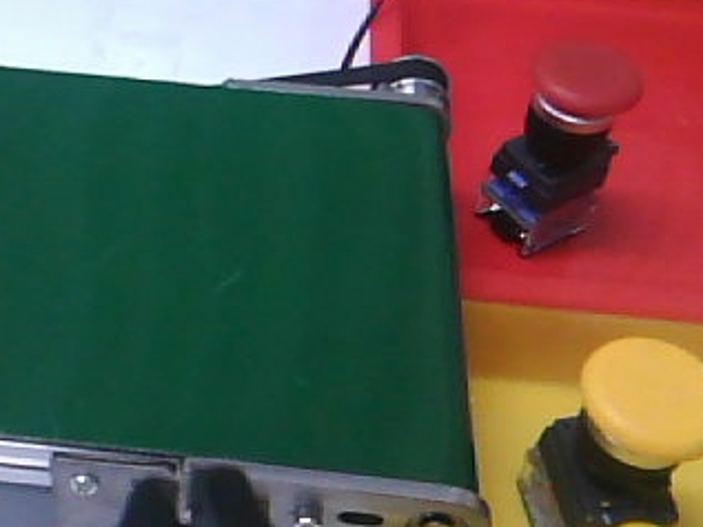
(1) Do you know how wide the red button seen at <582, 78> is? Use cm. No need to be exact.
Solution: 3
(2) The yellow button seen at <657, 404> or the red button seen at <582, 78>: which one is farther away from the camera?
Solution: red button
